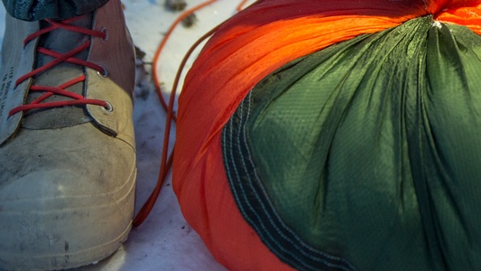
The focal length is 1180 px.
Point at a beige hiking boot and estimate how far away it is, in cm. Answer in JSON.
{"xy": [58, 144], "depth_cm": 86.6}
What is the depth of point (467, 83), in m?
0.787
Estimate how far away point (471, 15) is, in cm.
87.7
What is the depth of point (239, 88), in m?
0.841
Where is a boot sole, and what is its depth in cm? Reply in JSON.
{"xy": [51, 231], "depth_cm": 82.5}
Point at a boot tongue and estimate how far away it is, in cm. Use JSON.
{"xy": [59, 79], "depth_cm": 92.1}
